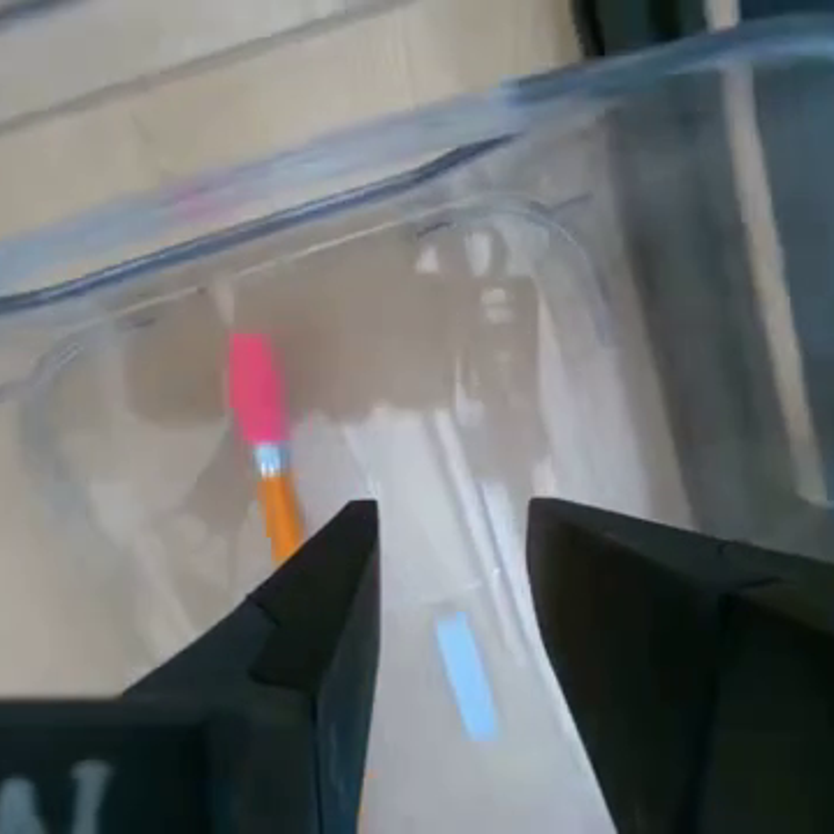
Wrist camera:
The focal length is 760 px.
end effector tip to the orange pencil at <255, 390> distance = 84 mm
